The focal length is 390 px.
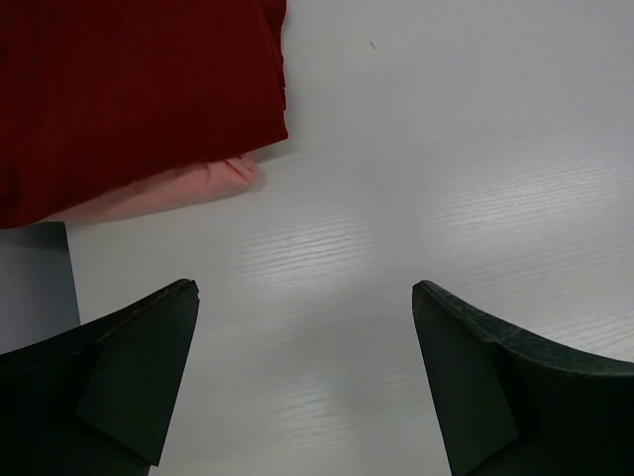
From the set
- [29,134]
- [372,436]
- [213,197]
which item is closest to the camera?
[29,134]

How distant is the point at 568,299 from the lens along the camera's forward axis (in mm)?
288

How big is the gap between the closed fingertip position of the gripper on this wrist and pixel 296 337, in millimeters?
157

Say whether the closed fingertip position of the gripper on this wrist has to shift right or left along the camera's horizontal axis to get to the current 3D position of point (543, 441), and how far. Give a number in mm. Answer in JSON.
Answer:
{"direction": "right", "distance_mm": 43}

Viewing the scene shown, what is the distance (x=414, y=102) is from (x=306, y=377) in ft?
0.758

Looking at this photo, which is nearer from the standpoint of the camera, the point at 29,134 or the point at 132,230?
the point at 29,134

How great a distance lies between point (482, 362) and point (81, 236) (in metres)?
0.324

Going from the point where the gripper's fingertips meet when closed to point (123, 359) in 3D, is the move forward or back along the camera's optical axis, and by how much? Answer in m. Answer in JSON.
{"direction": "back", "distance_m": 0.055}

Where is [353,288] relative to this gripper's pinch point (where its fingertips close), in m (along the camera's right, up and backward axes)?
(0.031, -0.018, -0.148)

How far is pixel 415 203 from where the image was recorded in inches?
11.86

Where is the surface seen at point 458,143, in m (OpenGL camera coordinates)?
(0.109, 0.079, -0.304)

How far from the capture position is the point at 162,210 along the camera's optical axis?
310 mm

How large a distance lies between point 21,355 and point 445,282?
0.875ft

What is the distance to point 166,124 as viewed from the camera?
0.256 meters

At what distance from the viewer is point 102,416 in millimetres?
85

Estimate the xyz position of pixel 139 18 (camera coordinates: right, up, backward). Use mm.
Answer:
(-121, 150, -256)

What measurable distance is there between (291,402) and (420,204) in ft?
0.590

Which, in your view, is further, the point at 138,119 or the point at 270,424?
the point at 270,424

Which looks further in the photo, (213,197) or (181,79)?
(213,197)

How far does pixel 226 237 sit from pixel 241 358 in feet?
0.309

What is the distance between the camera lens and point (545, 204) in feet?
0.970

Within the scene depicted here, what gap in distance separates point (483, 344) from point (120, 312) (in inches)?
3.71

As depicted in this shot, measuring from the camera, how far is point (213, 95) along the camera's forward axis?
257 mm

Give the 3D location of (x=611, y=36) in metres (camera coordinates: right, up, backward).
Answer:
(0.232, 0.165, -0.306)

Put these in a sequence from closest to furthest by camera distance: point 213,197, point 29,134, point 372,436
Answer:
point 29,134, point 372,436, point 213,197

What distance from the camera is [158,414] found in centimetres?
11.4

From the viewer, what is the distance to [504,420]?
0.077 metres
